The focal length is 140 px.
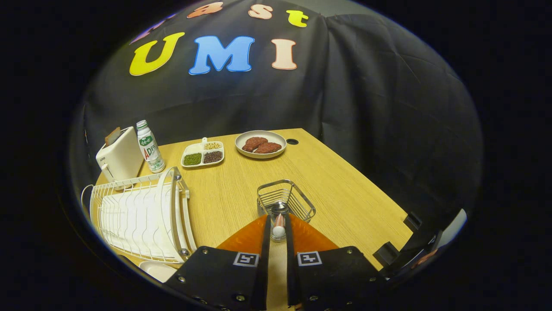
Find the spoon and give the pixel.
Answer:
[278,230]

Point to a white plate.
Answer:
(157, 271)

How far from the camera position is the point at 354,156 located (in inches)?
33.82

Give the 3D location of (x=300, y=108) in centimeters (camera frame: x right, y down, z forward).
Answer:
(14.6, -40.6, 88.5)

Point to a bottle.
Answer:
(149,147)

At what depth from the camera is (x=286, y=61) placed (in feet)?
2.19

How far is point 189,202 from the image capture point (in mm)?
284

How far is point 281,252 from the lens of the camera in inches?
7.83

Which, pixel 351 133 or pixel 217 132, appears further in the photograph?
pixel 351 133

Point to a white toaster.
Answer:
(119, 159)

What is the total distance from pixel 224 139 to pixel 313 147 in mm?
377

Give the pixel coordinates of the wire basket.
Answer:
(297,203)

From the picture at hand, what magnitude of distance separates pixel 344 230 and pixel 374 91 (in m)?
0.85

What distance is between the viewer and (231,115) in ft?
2.35

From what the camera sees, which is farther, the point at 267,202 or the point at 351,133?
the point at 351,133

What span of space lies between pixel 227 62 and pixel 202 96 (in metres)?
0.26

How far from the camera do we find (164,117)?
514mm

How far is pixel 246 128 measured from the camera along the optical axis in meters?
0.80

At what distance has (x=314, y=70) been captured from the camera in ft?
2.50

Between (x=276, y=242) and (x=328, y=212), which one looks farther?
(x=328, y=212)

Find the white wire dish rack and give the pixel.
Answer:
(138, 215)

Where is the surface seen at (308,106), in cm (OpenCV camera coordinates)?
(20.4, -43.2, 90.2)

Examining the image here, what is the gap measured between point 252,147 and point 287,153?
5.01 inches
